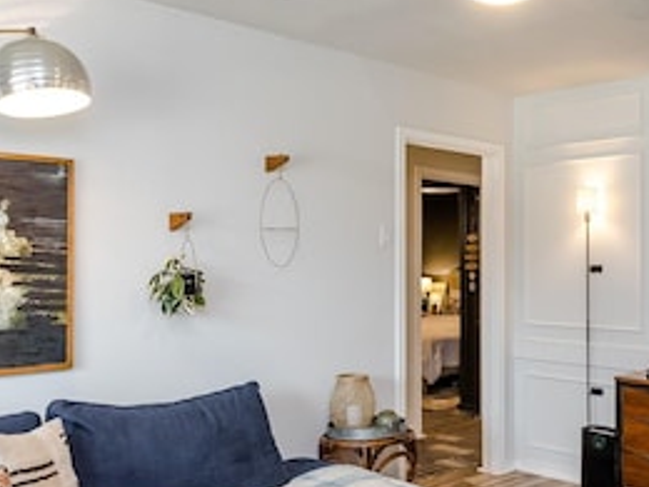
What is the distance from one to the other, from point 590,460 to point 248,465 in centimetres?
216

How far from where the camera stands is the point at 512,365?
17.0ft

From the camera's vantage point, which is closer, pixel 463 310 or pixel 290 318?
pixel 290 318

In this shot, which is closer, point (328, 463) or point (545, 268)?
point (328, 463)

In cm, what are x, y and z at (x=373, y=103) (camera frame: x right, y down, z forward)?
(29, -77, 443)

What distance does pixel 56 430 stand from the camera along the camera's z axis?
2935 mm

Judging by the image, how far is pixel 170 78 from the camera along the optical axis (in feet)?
12.2

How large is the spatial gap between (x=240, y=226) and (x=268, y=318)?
0.47 metres

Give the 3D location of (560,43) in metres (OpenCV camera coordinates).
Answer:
(1.20, -1.01, 3.92)

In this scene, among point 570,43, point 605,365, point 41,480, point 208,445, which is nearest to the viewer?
point 41,480

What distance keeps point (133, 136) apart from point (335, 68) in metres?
1.18

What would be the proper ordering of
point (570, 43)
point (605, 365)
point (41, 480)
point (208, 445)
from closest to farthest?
point (41, 480) < point (208, 445) < point (570, 43) < point (605, 365)

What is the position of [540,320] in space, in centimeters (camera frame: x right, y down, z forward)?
(141, 50, 505)

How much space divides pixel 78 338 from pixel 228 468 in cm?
82

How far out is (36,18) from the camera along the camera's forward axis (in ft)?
11.1

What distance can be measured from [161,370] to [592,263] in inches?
103

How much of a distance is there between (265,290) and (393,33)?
1389 mm

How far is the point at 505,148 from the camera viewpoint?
517 cm

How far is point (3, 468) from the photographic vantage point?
265 centimetres

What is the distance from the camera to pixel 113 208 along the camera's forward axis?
3.57m

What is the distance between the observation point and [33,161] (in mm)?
3356

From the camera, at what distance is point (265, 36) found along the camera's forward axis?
4.02 meters

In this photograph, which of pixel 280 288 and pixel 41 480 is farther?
pixel 280 288
